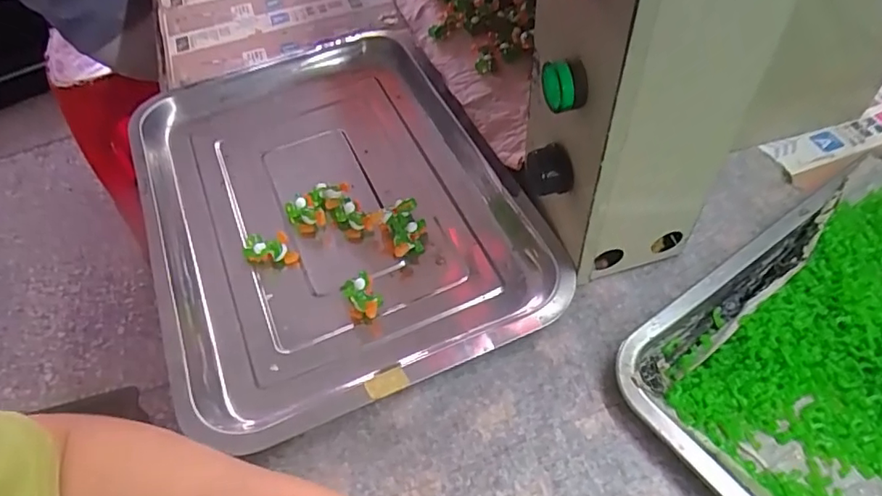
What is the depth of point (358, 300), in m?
0.382
